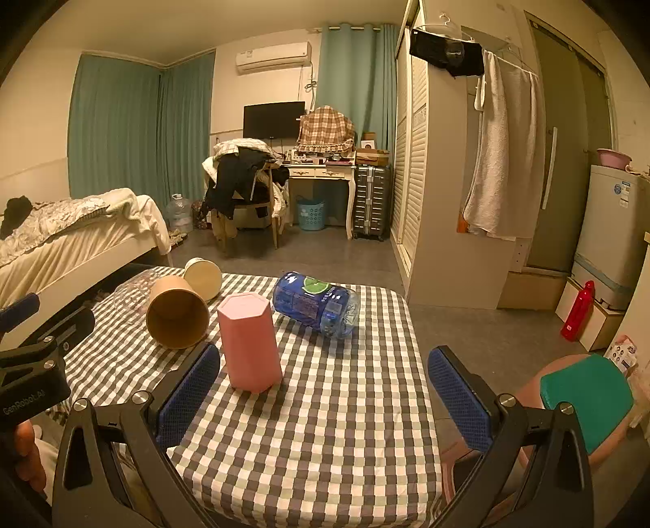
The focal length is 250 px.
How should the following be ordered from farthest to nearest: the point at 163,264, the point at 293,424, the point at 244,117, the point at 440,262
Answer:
the point at 244,117 > the point at 163,264 > the point at 440,262 > the point at 293,424

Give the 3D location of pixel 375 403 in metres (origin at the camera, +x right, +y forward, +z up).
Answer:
(0.054, 0.232, -0.136)

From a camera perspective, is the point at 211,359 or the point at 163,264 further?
the point at 163,264

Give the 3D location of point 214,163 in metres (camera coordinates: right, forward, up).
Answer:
(-0.816, 1.610, 0.817)

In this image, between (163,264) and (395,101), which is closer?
(163,264)

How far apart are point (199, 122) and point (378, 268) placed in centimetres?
295.7

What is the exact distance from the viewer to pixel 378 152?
2060 mm

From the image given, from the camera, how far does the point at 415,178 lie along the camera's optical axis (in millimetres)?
1561

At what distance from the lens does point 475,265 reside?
1191 millimetres

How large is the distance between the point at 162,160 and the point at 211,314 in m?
3.74

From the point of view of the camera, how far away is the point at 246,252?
2.03m

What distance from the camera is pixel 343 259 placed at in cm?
193.8

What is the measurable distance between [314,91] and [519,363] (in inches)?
117.24

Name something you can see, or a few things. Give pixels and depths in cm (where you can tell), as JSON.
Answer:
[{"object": "pink hexagonal cup", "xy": [250, 341], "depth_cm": 22.0}, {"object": "checked tablecloth", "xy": [325, 427], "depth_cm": 20.6}, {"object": "green seat", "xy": [585, 394]}, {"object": "blue water bottle", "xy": [317, 305]}]

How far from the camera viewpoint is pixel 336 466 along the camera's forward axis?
0.548ft

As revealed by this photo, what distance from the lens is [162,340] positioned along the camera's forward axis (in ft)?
0.89

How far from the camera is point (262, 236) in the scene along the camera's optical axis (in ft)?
7.92

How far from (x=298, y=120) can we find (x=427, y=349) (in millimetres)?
2504
